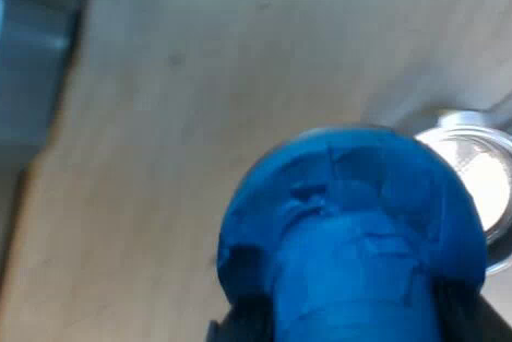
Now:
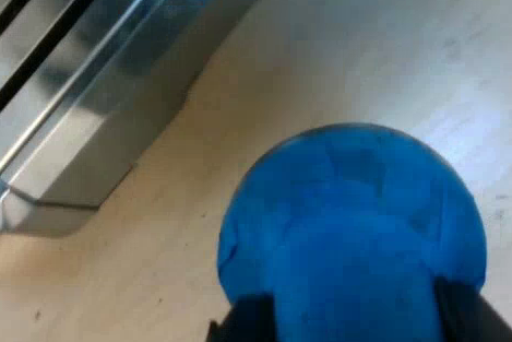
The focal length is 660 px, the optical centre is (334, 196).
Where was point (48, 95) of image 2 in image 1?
out of view
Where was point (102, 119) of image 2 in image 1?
out of view
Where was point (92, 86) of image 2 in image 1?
out of view
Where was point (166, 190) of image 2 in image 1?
out of view
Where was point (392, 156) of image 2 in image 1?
moved
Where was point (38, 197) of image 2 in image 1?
out of view
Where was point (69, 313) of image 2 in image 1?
out of view
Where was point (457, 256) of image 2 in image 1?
moved
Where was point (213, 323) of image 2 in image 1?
on the gripper
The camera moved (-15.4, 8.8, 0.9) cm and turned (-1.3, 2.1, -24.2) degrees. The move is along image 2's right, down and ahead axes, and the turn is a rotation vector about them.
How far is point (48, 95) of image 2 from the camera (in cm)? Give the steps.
Match in image 1: out of view, so can't triangulate
Estimated depth ≈ 21.8 cm
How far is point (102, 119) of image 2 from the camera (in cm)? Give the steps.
Match in image 1: out of view, so can't triangulate
Estimated depth ≈ 22.2 cm
